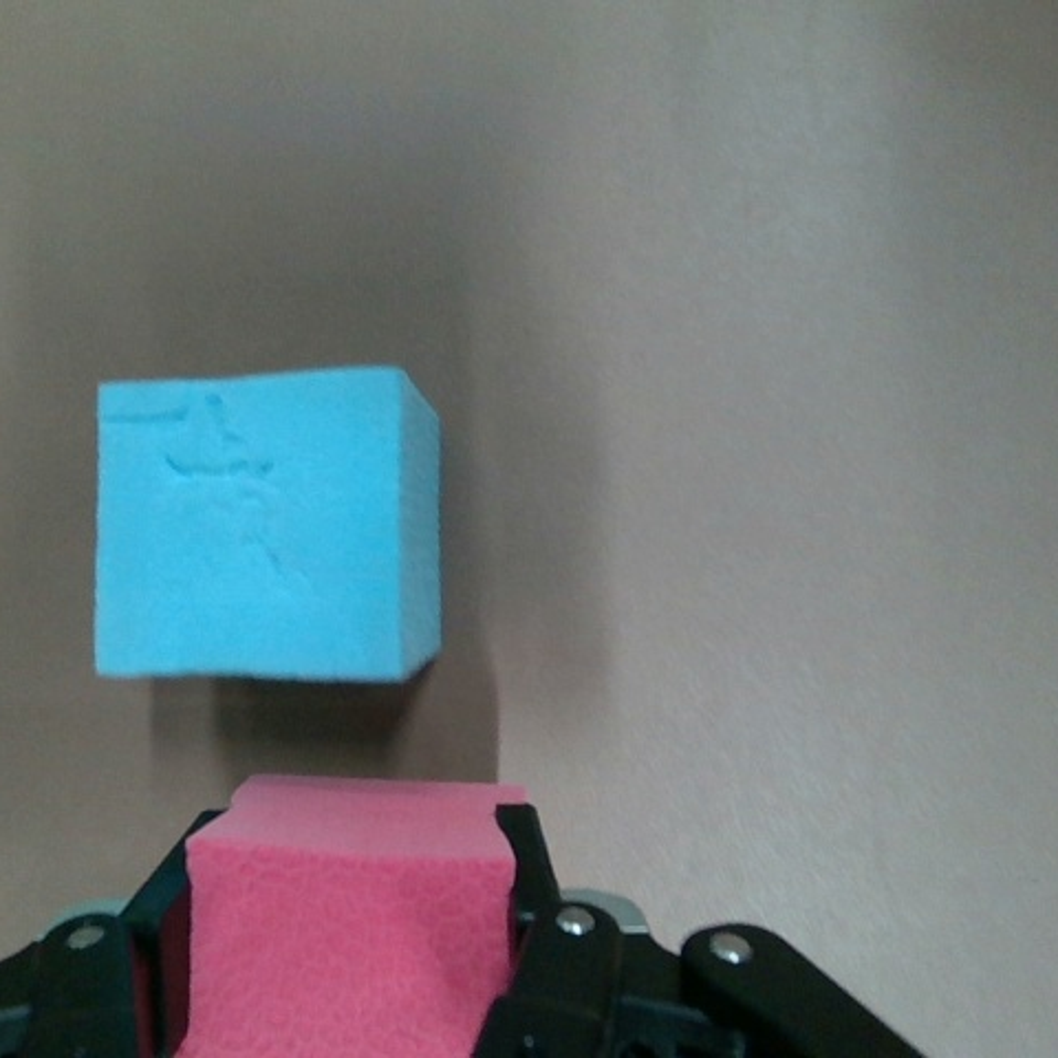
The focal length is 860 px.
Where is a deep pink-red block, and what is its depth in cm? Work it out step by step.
Position in the image: (351, 898)
Opposite edges: (192, 915), (507, 925)
Span in the image = √((507 - 192)² + (925 - 915)²) = 315 px
Physical span ≈ 4.8 cm
Distance from the camera = focal length × physical span / span in the image = 860 × 4.8 / 315 = 13.1 cm
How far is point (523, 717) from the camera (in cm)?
20.8
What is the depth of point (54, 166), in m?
0.238
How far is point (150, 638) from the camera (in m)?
0.166
